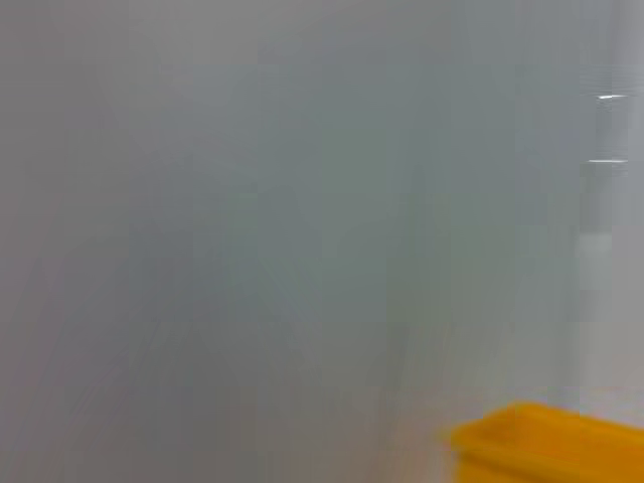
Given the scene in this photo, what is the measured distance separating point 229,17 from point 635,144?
639 mm

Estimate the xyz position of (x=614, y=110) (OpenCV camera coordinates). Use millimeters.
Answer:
(370, -166, 767)

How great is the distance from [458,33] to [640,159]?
1.395 ft

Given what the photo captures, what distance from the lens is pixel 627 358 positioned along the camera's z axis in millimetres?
811

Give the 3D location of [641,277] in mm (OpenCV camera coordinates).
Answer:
(421, 43, 800)

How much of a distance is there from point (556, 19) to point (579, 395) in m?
0.491

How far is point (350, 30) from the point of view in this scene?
0.427 meters

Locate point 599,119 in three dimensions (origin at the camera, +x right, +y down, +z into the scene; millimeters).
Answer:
(343, -151, 748)

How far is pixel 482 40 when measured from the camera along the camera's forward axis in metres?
0.539

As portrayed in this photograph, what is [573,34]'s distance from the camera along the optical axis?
654 mm

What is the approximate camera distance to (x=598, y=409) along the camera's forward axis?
0.827 meters

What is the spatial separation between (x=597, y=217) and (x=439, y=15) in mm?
410

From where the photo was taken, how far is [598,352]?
0.824m

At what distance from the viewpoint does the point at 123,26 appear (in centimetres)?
32.1

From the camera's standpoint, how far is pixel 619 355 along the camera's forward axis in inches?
32.17

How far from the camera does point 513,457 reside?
1.534 ft
